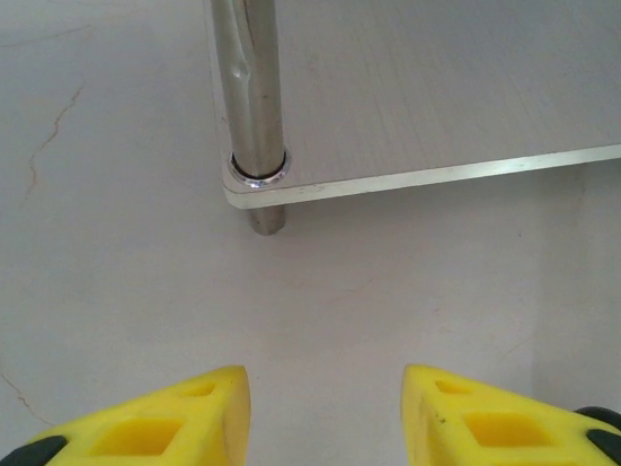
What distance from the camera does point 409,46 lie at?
26.4 cm

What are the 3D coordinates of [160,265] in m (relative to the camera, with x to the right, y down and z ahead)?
(-0.090, 0.020, 0.268)

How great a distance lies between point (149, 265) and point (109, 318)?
0.120ft

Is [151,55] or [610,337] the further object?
[151,55]

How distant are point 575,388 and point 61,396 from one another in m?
0.28

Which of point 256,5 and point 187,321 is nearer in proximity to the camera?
point 256,5

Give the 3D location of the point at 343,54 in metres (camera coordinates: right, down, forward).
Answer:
(0.019, -0.106, 0.260)

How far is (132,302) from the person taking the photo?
0.845 feet

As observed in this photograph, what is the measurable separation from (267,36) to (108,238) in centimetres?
18.0

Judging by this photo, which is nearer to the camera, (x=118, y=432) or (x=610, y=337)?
(x=118, y=432)

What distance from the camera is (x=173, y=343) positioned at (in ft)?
0.81

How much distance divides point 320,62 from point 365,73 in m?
0.03

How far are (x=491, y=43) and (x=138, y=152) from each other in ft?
0.79

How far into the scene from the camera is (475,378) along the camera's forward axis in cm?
24.5

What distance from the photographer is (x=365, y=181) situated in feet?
0.74

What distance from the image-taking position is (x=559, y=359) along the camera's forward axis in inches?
9.86

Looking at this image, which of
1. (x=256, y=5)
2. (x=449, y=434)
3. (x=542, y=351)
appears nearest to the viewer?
(x=449, y=434)

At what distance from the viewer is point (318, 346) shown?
25.0 centimetres

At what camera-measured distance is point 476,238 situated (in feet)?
0.93

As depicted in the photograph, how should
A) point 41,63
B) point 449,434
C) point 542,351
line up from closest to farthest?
point 449,434
point 542,351
point 41,63

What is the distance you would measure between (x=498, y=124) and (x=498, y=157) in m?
0.02

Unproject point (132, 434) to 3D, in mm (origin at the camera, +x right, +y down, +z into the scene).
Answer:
(-29, 33, 72)

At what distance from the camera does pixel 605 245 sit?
283 millimetres
